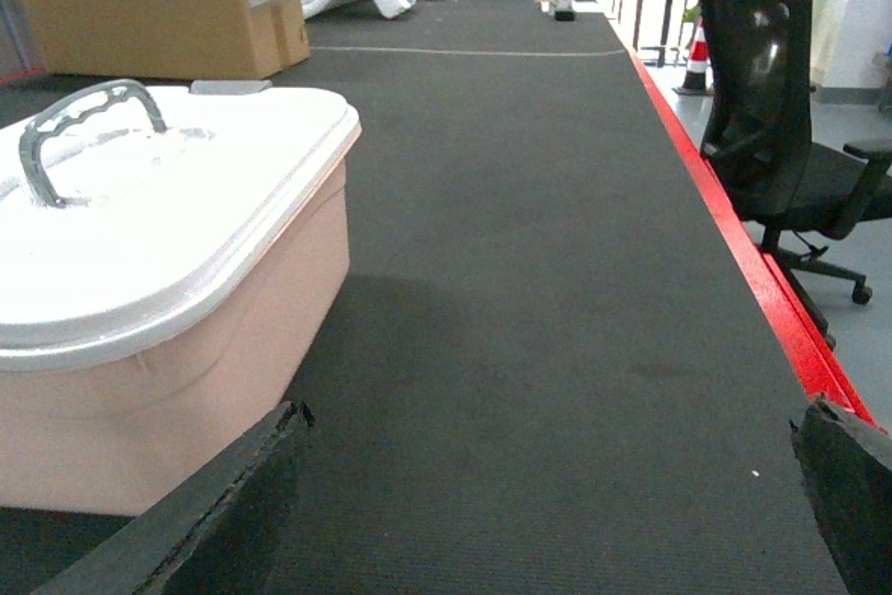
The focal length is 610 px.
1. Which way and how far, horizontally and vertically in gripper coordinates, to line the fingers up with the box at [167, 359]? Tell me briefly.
Shift 15.3 cm to the left and 9.1 cm down.
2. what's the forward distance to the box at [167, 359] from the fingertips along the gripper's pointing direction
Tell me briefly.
13.3 cm in the pointing direction.
